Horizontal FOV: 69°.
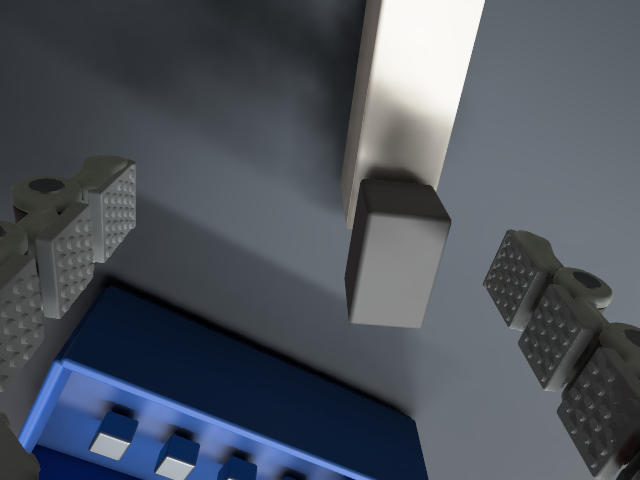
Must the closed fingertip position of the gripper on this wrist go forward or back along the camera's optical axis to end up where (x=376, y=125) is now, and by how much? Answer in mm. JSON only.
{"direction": "forward", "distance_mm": 27}

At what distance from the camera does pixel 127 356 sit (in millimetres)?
234

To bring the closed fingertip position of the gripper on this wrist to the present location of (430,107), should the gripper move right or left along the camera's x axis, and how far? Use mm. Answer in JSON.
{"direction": "right", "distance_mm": 40}

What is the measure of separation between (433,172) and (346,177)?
0.142 ft

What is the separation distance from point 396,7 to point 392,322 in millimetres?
114

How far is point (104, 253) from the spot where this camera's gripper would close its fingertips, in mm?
64

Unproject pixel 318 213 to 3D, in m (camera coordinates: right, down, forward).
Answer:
(-0.001, -0.014, 0.251)

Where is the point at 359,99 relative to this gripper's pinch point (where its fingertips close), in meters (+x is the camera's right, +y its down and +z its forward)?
(0.016, -0.054, 0.043)

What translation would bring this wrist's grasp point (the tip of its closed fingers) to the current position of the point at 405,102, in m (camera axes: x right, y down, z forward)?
(0.031, -0.046, 0.023)

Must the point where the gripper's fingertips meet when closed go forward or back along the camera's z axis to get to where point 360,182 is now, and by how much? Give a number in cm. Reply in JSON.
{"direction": "forward", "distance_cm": 3.6}

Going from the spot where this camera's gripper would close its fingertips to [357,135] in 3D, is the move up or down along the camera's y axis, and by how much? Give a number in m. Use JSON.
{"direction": "up", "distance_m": 0.038}

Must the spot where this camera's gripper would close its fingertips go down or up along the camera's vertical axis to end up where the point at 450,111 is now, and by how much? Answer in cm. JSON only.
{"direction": "up", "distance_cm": 4.4}

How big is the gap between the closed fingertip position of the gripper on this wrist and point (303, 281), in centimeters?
12.7

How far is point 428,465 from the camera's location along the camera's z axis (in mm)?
358

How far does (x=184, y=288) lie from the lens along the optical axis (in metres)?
0.274

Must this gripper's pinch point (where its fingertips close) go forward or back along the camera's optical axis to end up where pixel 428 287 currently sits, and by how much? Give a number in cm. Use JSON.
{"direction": "forward", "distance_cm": 2.6}

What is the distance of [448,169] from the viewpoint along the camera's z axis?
0.239 m

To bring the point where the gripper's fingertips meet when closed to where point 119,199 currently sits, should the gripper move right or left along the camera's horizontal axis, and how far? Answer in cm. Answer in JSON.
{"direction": "left", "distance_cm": 5.6}

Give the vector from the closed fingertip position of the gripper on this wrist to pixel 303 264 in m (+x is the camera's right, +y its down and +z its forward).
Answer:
(-0.010, 0.018, 0.117)
